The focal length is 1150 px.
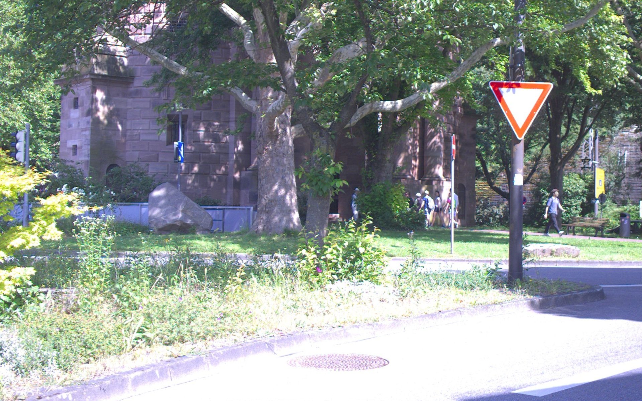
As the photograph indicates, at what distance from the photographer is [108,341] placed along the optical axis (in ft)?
28.1

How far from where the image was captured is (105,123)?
5043cm

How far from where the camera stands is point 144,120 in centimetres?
5119

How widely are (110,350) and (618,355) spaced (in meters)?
4.46

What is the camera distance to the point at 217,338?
378 inches

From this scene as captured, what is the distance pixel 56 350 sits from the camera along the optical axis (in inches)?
325

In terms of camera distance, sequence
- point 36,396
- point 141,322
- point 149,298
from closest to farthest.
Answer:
point 36,396 → point 141,322 → point 149,298

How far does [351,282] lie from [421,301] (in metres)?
1.07

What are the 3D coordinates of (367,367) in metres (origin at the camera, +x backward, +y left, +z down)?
(-9.40, -0.40, 1.39)

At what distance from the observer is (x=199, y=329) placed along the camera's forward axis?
9592mm

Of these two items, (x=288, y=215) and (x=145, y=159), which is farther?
(x=145, y=159)

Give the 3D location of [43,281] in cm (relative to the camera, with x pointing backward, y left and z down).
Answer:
(-1290, 310, 96)

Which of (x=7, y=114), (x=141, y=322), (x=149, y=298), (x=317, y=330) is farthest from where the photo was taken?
(x=7, y=114)

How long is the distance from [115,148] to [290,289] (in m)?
39.1

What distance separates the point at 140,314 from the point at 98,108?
40.4m

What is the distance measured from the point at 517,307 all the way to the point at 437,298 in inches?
36.2

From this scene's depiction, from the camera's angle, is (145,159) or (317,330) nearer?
(317,330)

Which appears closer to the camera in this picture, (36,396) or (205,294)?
(36,396)

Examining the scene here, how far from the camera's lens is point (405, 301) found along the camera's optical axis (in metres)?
12.8

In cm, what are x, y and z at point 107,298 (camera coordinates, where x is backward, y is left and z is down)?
(-1129, 208, 100)

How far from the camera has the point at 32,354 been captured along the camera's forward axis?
320 inches

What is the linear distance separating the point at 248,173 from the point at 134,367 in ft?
141

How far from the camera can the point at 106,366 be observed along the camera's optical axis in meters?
8.24
